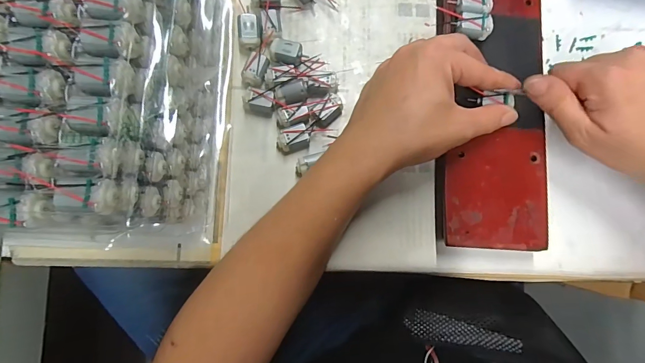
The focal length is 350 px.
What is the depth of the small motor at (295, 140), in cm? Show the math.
Edges: (276, 144), (310, 132)
Actual span ≈ 3.2 cm
Apparent span = √((310 - 276)² + (144 - 132)²) = 36 px
Distance from the camera = focal length · actual span / apparent span = 350 · 3.2 / 36 = 31.1 cm
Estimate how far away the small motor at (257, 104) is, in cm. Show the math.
Edges: (243, 102), (274, 103)
Actual span ≈ 2.8 cm
Apparent span = √((274 - 243)² + (103 - 102)²) = 31 px
Distance from the camera = focal length · actual span / apparent span = 350 · 2.8 / 31 = 31.6 cm
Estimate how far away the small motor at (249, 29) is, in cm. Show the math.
Edges: (248, 12), (250, 50)
Actual span ≈ 3.4 cm
Apparent span = √((250 - 248)² + (50 - 12)²) = 38 px
Distance from the camera = focal length · actual span / apparent span = 350 · 3.4 / 38 = 31.3 cm
